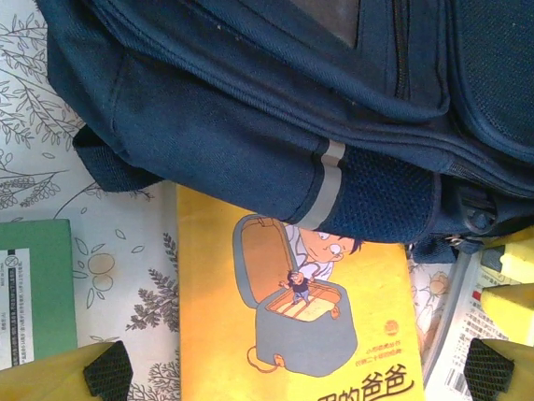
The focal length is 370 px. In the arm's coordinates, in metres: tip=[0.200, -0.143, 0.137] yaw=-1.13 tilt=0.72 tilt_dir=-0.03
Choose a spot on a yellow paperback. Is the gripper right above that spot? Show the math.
Yellow paperback: pixel (214, 308)
Going straight down, the gripper lands at: (221, 324)
Offset right in the image ~ -0.003 m
Offset up in the image ~ 0.007 m
Image right, in the arm's axes = (cos(yaw), sin(yaw)) = (cos(-1.13), sin(-1.13)) = (0.427, -0.904)
Image up, in the arm's axes = (-sin(yaw), cos(yaw)) = (0.904, 0.427)
Move = offset right * image right + offset up * image up = -0.003 * (0.427, -0.904) + 0.007 * (0.904, 0.427) = (0.005, 0.006) m
New position = tip + move = (0.200, -0.143) + (0.005, 0.006) = (0.205, -0.137) m
Distance to move = sqrt(0.005**2 + 0.006**2) = 0.008 m
Lined up (within 0.02 m)? 0.008 < 0.02, so yes
